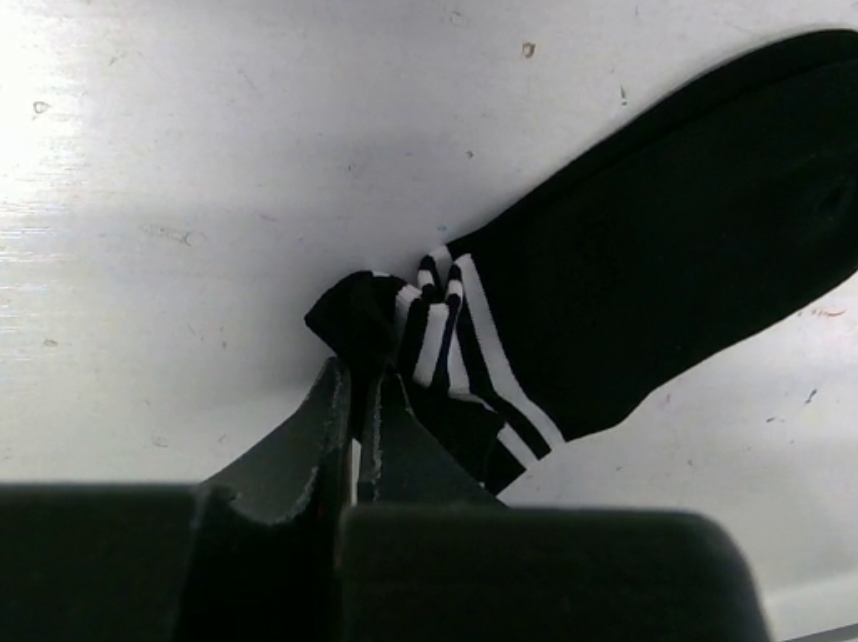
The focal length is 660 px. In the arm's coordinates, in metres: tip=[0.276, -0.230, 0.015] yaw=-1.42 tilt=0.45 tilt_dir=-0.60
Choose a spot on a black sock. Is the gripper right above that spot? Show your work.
Black sock: at (760, 184)
Spot straight below the gripper: (357, 354)
Offset right in the picture ≈ 0.098 m
Offset up in the picture ≈ 0.036 m
Picture right, in the arm's axes = (cos(yaw), sin(yaw)) = (cos(-1.42), sin(-1.42)) = (0.150, -0.989)
Picture up, in the arm's axes = (-sin(yaw), cos(yaw)) = (0.989, 0.150)
Move = offset right × picture right + offset up × picture up = 0.098 × (0.150, -0.989) + 0.036 × (0.989, 0.150) = (0.050, -0.092) m
Target = tip + move = (0.276, -0.230) + (0.050, -0.092) = (0.326, -0.322) m
Distance to move = √(0.050² + (-0.092)²) = 0.105 m
Lined up (within 0.02 m)? 0.105 ≥ 0.02, so no
